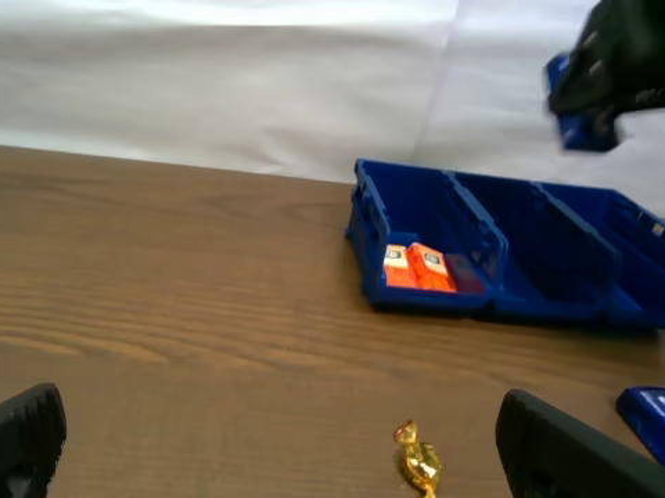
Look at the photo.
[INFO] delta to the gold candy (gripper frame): Right by 3.3 in, down by 6.1 in and forward by 4.4 in.
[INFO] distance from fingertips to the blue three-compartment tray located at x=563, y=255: 16.6 in.
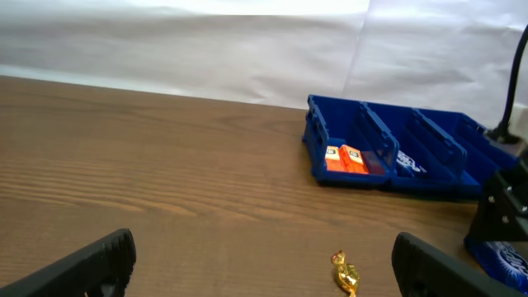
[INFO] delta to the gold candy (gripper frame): Right by 3.3 in, down by 6.1 in and forward by 4.4 in.
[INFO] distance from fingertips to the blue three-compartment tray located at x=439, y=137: 16.6 in.
